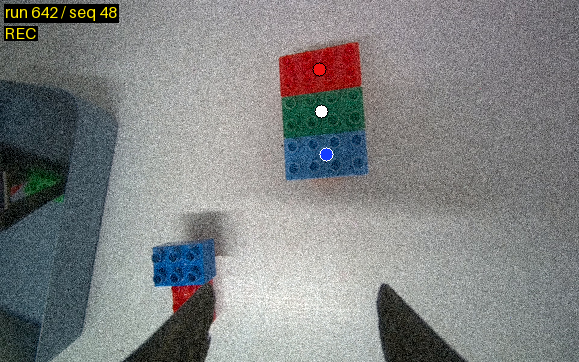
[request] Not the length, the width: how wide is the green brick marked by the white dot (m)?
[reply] Approximately 0.031 m.
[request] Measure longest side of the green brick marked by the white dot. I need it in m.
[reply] Approximately 0.063 m.
